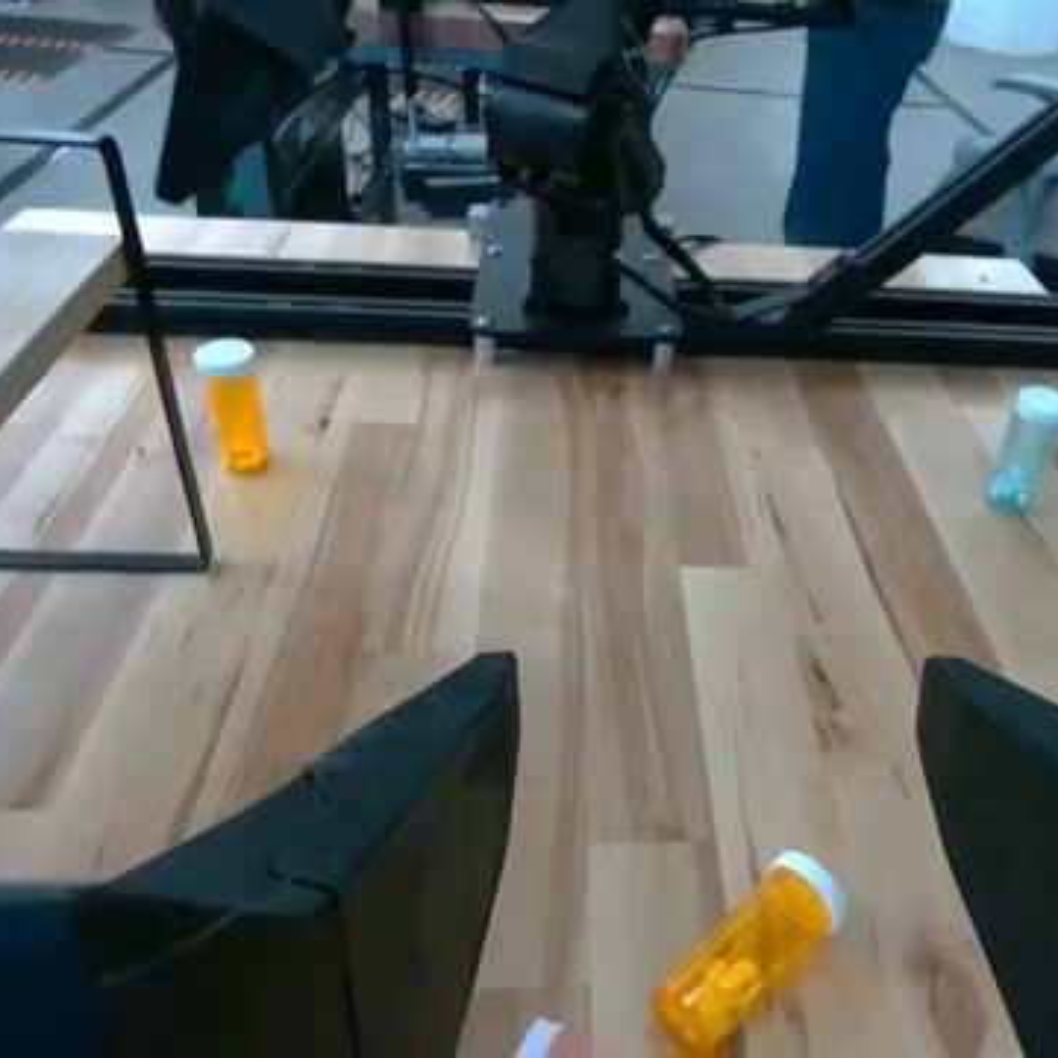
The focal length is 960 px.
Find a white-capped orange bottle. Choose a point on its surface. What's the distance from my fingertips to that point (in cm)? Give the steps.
Where the fingertips would meet: at (738, 703), depth: about 11.0 cm
White-capped orange bottle: at (792, 912), depth: about 28.9 cm
Forward = object depth - fingertip depth = 28.9 - 11.0 = 17.9 cm
Right of the fingertips: about 3.3 cm
Down from the fingertips: about 9.5 cm
Straight-line distance = sqrt(forward^2 + right^2 + down^2) = sqrt(17.9^2 + 3.3^2 + 9.5^2) = 20.5 cm
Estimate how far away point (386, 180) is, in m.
2.463
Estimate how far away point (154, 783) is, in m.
0.327
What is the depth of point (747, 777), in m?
0.349
